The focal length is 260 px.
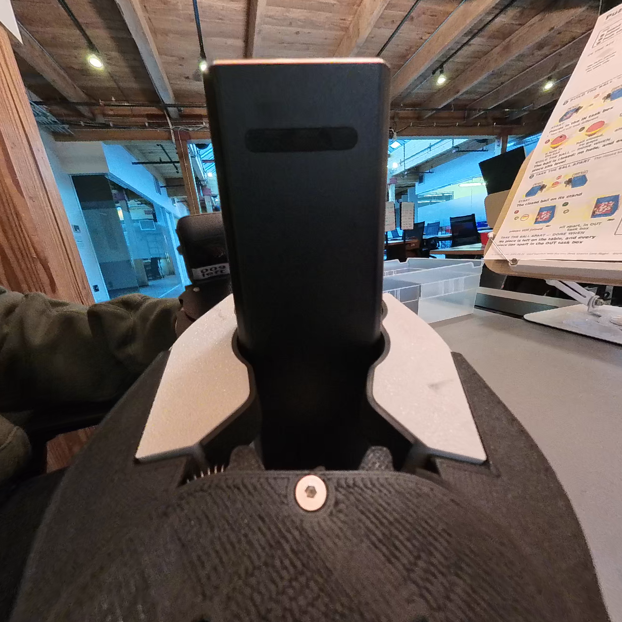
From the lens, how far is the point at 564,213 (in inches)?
14.24

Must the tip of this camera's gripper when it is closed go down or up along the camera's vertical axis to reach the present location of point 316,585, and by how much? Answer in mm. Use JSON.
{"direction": "down", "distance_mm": 50}

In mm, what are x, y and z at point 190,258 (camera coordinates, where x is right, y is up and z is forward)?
(-101, 44, 218)

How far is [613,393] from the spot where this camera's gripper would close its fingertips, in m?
0.311

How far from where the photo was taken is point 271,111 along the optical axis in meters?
0.066

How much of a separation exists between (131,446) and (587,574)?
0.091 metres

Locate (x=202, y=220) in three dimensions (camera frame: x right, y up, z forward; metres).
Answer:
(-0.083, 0.069, 0.199)

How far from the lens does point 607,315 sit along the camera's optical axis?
1.334ft

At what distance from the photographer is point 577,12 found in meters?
3.132

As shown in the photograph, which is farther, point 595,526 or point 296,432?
point 595,526

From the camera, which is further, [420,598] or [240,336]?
[240,336]

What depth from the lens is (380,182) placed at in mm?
73

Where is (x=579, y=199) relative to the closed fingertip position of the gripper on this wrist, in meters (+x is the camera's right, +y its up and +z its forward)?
(0.361, 0.142, 0.207)

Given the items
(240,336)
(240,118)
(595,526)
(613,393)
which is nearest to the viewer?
(240,118)

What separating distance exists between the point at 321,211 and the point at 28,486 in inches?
15.81

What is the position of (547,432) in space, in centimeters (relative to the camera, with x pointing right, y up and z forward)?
(18.8, -9.7, 20.8)

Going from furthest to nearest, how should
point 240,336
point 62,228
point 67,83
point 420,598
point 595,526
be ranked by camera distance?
1. point 67,83
2. point 62,228
3. point 595,526
4. point 240,336
5. point 420,598

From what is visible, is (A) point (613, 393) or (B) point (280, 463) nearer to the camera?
(B) point (280, 463)

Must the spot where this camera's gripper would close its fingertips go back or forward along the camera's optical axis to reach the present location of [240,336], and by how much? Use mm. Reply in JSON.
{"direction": "back", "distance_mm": 54}

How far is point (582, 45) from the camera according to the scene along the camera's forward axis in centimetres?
399.8

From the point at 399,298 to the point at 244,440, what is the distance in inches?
16.01

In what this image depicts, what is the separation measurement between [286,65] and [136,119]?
595.8 centimetres

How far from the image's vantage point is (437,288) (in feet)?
1.503

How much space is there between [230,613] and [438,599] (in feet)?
0.099

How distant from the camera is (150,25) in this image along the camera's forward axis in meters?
2.980

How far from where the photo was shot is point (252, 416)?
7.3 cm
